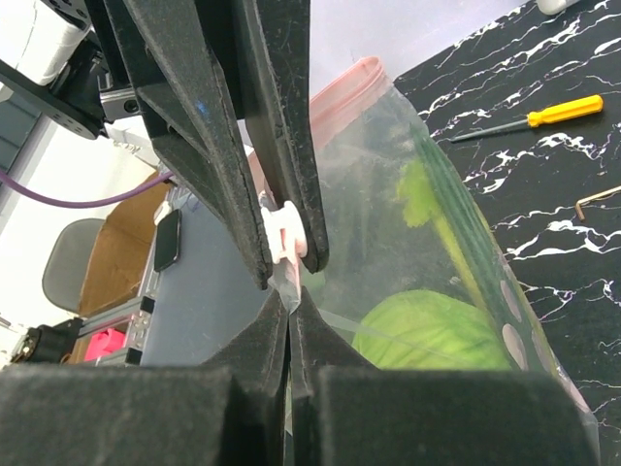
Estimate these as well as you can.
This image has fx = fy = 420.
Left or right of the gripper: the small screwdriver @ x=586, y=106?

Right.

